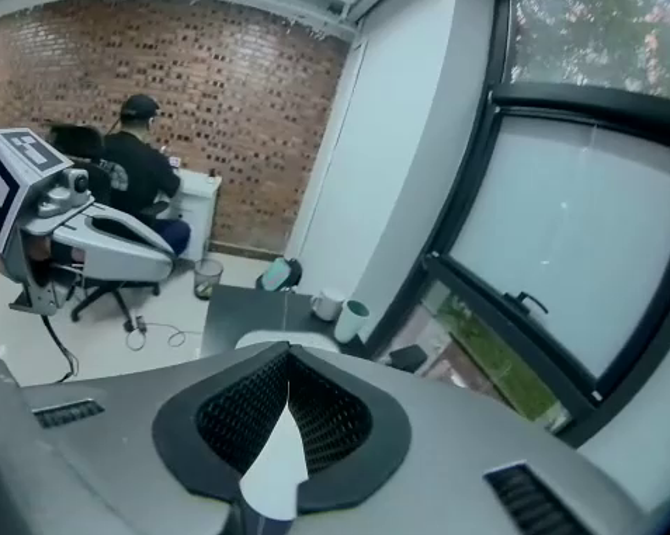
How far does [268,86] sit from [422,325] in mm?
3171

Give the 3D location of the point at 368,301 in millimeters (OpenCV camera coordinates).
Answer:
(243, 242, 1556)

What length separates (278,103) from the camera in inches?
88.18

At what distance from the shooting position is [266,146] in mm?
2481

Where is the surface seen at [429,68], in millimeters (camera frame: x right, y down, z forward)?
(660, -1170, 953)

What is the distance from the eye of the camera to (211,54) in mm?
1521

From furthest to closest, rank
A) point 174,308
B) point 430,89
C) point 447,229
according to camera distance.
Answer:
point 174,308, point 447,229, point 430,89

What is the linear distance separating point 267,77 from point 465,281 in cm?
310.3

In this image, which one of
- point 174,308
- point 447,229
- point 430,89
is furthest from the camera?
point 174,308

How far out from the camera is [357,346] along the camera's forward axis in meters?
0.852

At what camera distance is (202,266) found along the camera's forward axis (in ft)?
6.906

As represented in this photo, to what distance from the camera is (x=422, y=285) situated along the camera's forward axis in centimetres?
152.9

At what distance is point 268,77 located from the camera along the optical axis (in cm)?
200.5

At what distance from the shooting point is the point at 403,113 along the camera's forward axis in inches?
47.14

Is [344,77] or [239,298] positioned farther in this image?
[344,77]

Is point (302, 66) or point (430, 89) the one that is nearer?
point (430, 89)

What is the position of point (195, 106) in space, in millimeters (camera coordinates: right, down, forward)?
(-1690, -2053, 1799)

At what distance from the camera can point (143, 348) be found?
52.27 inches

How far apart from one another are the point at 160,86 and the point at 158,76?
15.0cm

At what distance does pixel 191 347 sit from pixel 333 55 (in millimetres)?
4053

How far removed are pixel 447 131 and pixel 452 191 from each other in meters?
0.379

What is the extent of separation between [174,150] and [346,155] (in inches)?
88.40
